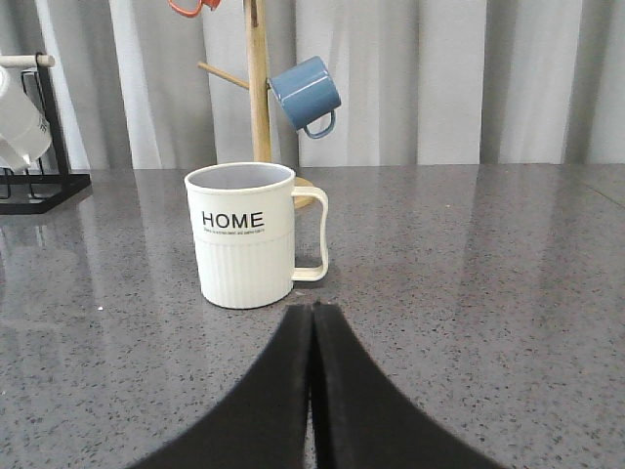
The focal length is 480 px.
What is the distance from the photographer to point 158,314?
367 millimetres

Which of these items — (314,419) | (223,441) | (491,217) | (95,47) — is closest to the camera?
(223,441)

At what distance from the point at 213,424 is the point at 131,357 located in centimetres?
28.0

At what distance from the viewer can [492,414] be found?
10.43 inches

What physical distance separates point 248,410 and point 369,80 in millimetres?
688

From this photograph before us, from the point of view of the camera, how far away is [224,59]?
0.716 m

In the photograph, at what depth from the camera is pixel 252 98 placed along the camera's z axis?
1.893ft

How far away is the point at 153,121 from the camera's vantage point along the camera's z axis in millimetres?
753

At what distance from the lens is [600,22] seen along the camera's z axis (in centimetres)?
66.4

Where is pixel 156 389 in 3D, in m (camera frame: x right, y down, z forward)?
(-0.091, 0.099, 0.290)

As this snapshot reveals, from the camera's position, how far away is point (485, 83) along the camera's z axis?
0.709 m

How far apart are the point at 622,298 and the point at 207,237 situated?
32.0cm

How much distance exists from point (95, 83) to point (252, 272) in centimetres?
56.4

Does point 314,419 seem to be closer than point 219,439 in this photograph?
No

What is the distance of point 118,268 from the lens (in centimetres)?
44.3

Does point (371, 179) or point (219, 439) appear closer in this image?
point (219, 439)

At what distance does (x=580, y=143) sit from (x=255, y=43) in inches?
20.53

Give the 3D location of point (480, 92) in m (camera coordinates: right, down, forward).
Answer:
(0.247, -0.188, 0.696)

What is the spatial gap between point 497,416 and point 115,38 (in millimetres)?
699

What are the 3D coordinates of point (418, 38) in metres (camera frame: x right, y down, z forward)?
(0.155, -0.262, 0.687)

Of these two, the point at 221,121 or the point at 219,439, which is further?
the point at 221,121

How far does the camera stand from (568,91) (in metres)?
0.696

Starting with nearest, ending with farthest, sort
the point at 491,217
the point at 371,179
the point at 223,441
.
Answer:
the point at 223,441, the point at 491,217, the point at 371,179
